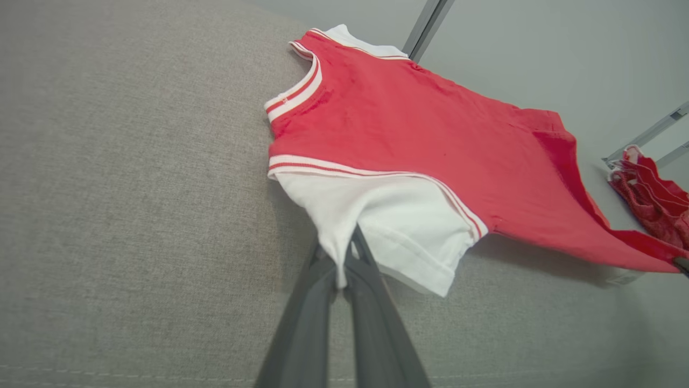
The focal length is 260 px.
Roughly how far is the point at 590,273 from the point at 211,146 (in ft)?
1.296

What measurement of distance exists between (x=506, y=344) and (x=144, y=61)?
1.221 feet

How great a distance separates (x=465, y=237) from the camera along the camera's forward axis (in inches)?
6.72

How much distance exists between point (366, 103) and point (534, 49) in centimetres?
78.6

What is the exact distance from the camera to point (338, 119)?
0.806 ft

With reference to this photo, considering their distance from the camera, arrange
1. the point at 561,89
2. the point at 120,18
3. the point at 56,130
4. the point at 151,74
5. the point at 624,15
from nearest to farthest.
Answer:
the point at 56,130, the point at 151,74, the point at 120,18, the point at 624,15, the point at 561,89

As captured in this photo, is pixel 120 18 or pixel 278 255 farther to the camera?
pixel 120 18

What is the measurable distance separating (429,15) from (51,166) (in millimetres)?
808

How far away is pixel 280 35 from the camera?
0.331 meters

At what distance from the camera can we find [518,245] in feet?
0.842

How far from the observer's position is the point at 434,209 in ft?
0.537

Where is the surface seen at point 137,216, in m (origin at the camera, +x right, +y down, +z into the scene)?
(-0.124, 0.006, 0.154)

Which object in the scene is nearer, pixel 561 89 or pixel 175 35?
pixel 175 35

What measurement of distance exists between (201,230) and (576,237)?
1.094 feet

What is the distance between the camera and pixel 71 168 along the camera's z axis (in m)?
0.154

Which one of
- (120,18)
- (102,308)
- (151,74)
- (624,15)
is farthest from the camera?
(624,15)

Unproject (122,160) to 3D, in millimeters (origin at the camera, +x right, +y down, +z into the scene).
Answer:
(-144, -30, 167)

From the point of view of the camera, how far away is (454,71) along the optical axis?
2.608ft

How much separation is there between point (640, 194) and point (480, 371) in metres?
0.469

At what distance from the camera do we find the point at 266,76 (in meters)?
0.260

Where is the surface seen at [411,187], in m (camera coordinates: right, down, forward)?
(0.039, -0.011, 0.154)

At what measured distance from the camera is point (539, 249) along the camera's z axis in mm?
266

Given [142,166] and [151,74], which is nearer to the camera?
[142,166]
